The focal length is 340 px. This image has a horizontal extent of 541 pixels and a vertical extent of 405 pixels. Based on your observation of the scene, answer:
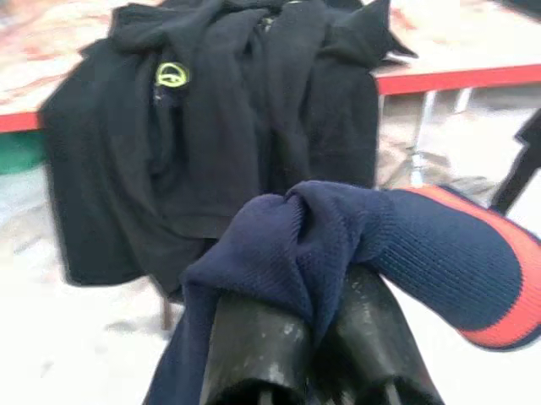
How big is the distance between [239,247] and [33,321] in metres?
1.14

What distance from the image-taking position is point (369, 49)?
277 millimetres

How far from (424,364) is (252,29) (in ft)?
0.99

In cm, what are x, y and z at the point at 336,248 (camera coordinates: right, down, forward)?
(1.1, 0.8, 6.0)

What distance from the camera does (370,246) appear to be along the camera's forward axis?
70 mm

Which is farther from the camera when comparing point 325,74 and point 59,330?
point 59,330

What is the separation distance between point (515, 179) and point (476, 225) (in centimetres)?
91.5

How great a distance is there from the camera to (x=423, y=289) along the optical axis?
0.07m

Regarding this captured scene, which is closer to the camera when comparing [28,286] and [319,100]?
[319,100]

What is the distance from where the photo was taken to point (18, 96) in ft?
1.25

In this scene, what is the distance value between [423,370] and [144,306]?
3.316 ft

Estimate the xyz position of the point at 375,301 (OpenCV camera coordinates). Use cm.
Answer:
(2.0, 1.9, 6.4)

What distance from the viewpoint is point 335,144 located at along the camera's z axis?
11.74 inches

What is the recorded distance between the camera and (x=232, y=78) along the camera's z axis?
0.27m

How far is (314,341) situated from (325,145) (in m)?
0.25

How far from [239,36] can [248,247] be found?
271mm

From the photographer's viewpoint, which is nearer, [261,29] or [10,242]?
[261,29]

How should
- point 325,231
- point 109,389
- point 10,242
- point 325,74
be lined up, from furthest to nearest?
point 10,242
point 109,389
point 325,74
point 325,231

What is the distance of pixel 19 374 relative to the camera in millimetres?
834

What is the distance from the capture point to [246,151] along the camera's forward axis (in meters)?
0.28

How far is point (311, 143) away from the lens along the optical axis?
0.29 m

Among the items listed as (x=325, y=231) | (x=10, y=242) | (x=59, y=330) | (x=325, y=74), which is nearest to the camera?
(x=325, y=231)

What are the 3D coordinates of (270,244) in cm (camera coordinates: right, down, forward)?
(0.0, 0.8, 6.2)
